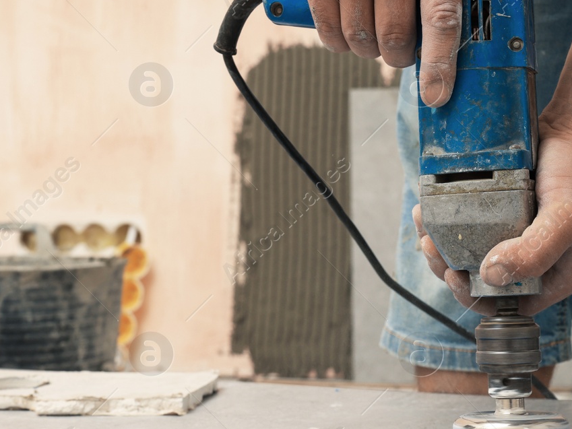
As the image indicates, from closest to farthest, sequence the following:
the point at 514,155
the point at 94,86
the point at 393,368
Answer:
the point at 514,155 → the point at 393,368 → the point at 94,86

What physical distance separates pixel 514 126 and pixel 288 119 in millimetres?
2160

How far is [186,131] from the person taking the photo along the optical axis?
299 cm

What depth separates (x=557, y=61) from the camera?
1.17m

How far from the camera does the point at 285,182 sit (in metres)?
2.84

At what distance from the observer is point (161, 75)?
3043mm

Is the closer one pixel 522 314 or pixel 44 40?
pixel 522 314

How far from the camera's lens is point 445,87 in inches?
27.2

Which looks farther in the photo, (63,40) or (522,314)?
(63,40)

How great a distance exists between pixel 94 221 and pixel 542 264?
8.42 feet

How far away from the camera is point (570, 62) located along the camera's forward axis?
0.80 metres

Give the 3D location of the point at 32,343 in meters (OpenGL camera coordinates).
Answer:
(-0.51, -0.26, -1.65)

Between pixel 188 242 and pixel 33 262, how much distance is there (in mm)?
893

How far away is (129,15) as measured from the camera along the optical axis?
309 cm

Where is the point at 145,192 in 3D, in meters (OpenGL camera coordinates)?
(-0.52, 0.08, -3.03)

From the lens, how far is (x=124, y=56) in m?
3.09

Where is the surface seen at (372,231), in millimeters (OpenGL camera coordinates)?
(279, -55, -2660)

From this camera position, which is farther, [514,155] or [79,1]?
[79,1]

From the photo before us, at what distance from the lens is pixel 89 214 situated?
308 cm

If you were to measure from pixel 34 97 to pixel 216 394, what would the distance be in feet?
7.71

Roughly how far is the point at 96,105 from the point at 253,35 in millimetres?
671

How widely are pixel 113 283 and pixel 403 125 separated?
0.97 meters

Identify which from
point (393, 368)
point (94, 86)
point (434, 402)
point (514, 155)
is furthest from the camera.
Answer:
point (94, 86)
